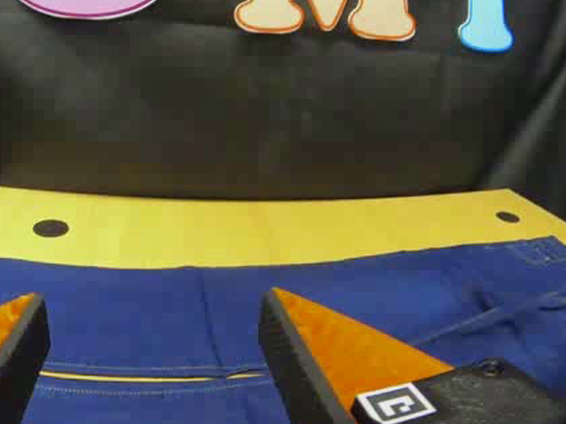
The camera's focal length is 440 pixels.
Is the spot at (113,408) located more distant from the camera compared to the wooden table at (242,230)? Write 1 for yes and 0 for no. 0
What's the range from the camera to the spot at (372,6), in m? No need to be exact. Approx. 0.58 meters
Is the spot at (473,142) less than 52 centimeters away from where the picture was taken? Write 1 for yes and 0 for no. 0
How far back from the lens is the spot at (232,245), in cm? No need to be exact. Approx. 63 centimeters
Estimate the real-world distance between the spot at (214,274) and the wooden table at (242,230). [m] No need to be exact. Approx. 0.13 meters
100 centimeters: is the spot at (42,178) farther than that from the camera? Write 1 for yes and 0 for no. 0
